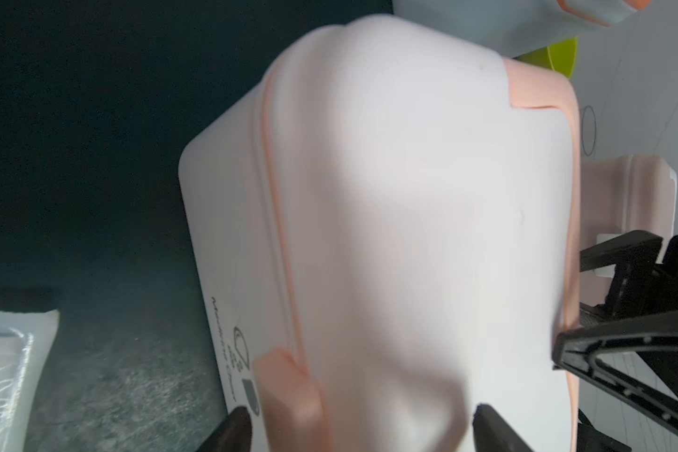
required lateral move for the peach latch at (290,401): Left.
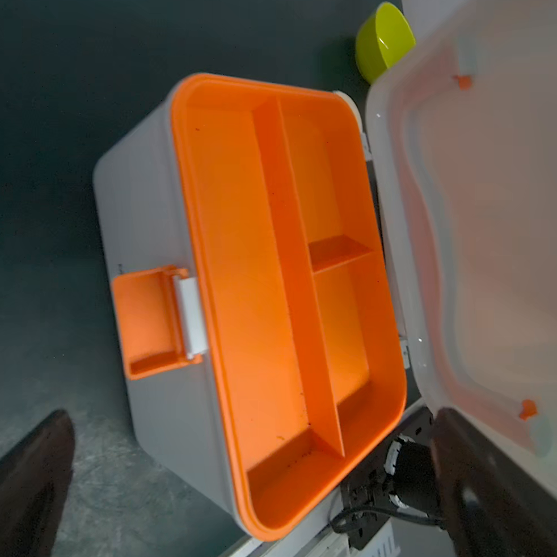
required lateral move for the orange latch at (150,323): Left.
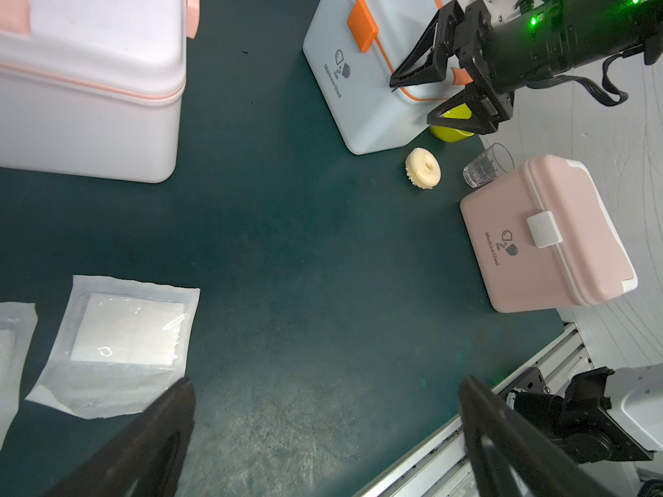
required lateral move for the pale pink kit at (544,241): Right.
